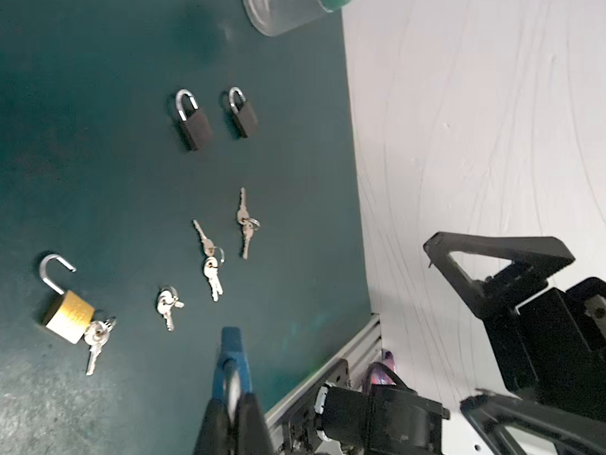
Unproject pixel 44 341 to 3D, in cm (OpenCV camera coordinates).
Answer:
(-16.4, 6.8, 20.9)

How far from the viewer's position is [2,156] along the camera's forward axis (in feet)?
0.62

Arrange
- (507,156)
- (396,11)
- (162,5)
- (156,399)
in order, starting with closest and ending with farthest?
(156,399), (162,5), (507,156), (396,11)

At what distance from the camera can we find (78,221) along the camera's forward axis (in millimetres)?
233

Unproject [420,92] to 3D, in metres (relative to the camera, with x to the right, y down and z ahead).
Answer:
(0.214, -0.242, 0.754)

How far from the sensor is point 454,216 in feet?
2.46

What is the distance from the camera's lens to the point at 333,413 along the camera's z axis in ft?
1.68

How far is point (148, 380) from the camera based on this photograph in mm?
283

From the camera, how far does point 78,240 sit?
232mm

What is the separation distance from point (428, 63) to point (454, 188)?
0.23 metres

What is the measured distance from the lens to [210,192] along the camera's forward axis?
1.190 ft

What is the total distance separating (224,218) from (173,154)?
8.8 cm

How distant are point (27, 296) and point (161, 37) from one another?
0.23 meters

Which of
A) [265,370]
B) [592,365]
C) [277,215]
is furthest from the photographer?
[277,215]

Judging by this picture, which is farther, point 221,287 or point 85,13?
point 221,287

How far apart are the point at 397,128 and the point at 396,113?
2.9cm

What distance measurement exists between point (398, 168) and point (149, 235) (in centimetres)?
59.4

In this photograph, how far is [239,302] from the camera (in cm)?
39.7

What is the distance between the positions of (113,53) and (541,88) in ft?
2.21

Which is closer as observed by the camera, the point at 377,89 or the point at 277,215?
the point at 277,215

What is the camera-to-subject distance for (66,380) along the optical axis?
0.22 m

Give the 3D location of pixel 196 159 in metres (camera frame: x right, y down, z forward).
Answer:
(-0.105, -0.063, 0.346)

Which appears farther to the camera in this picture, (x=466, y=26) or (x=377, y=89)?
(x=377, y=89)
